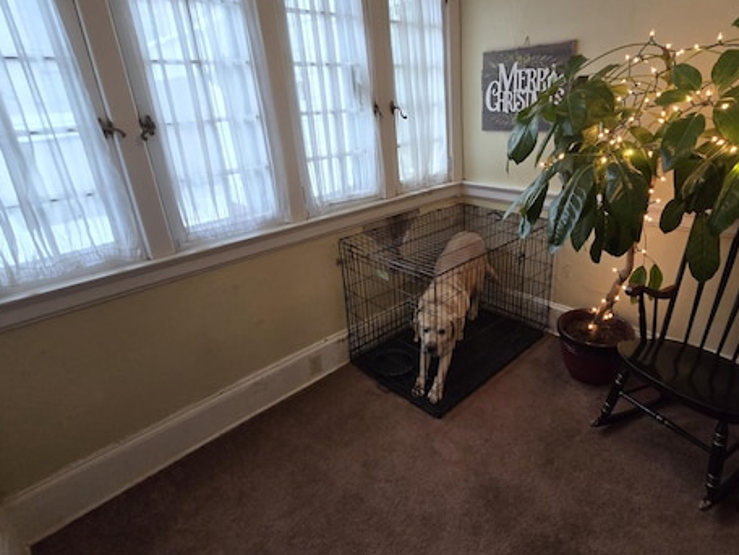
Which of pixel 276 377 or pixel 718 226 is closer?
pixel 718 226

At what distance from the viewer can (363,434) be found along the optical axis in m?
1.89

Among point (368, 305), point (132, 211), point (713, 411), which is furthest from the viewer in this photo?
point (368, 305)

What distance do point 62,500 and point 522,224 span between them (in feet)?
6.29

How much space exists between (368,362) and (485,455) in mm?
854

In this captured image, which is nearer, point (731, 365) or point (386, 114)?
point (731, 365)

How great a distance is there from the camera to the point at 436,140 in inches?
96.4

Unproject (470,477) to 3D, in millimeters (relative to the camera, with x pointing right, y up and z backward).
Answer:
(407, -771, -1601)

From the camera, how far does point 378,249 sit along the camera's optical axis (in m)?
2.35

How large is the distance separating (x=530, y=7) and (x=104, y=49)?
1892 millimetres

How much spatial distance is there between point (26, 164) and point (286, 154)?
33.3 inches

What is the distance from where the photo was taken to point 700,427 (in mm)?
1634

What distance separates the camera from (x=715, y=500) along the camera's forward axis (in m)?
1.32

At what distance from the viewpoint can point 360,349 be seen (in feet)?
7.99

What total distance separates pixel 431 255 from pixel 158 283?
141cm

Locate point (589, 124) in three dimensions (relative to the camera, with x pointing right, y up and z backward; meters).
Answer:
(0.76, 0.53, -1.28)

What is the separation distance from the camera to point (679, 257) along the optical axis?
1.77 metres

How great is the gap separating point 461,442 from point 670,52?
5.57 ft

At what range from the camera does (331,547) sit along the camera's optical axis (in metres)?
1.46

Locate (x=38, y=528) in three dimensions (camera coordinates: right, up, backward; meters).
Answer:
(-1.11, -0.85, -1.67)

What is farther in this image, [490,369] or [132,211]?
[490,369]

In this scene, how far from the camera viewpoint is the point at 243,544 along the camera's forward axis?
152 centimetres

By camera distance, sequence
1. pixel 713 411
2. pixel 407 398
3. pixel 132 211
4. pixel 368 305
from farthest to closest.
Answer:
pixel 368 305, pixel 407 398, pixel 132 211, pixel 713 411
